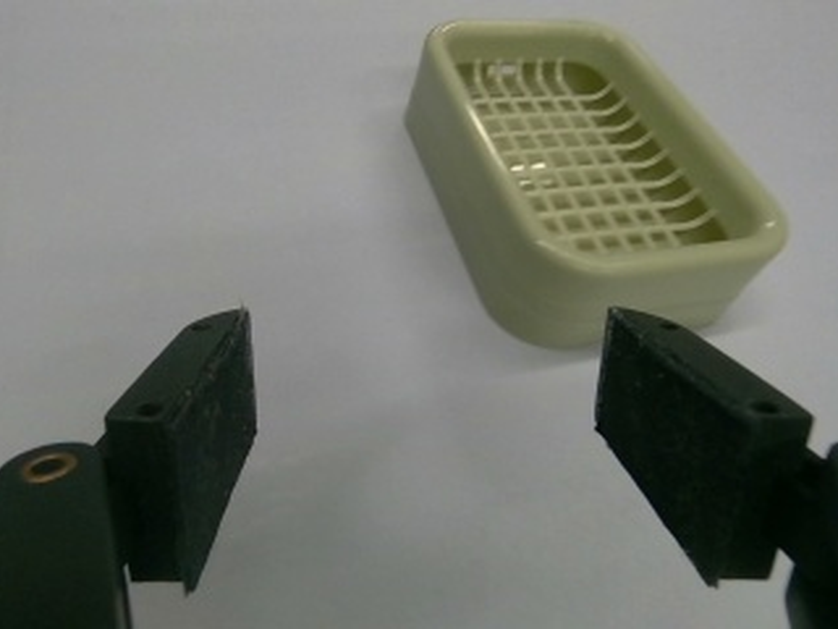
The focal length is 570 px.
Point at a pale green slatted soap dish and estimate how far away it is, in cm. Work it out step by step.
Location: (611, 210)
Endpoints: (432, 32), (694, 325)
Span in pixels = sqrt((694 - 432)^2 + (325 - 32)^2) = 393 px
Real span ≈ 12.9 cm
Distance from the camera = focal length * real span / span in pixels = 570 * 12.9 / 393 = 18.7 cm
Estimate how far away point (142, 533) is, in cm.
6.9
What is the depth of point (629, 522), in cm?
13.8
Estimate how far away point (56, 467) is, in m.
0.067
